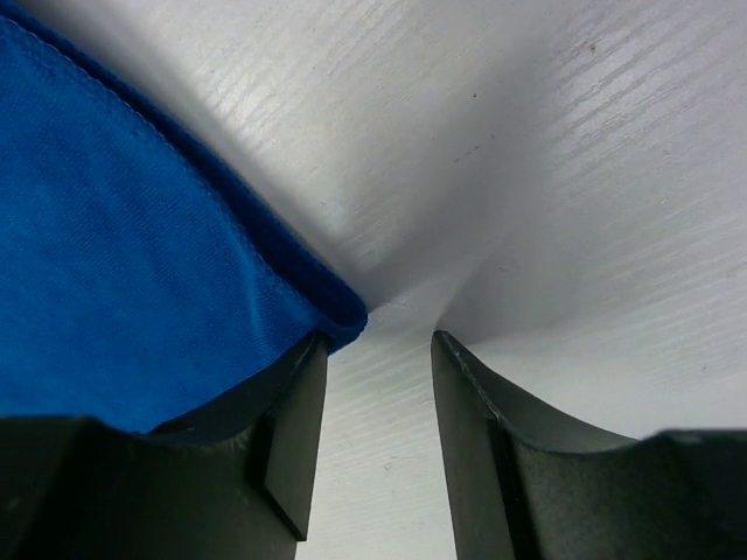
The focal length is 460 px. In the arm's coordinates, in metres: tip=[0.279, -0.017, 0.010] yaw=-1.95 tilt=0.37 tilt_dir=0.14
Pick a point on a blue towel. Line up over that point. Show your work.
Blue towel: at (154, 286)
Spot straight below the gripper: (381, 335)
Error right in the image ≈ -0.076 m
Error up in the image ≈ 0.014 m
Image right, in the arm's axes = (cos(yaw), sin(yaw)) = (cos(-1.95), sin(-1.95)) = (-0.370, -0.929)
Image up, in the arm's axes = (-sin(yaw), cos(yaw)) = (0.929, -0.370)
Move = error right × image right + error up × image up = -0.076 × (-0.370, -0.929) + 0.014 × (0.929, -0.370) = (0.041, 0.065) m
New position = tip + move = (0.279, -0.017) + (0.041, 0.065) = (0.320, 0.048) m
Length of the move = √(0.041² + 0.065²) = 0.077 m
Lined up before the move (within 0.02 m)? 0.077 ≥ 0.02, so no
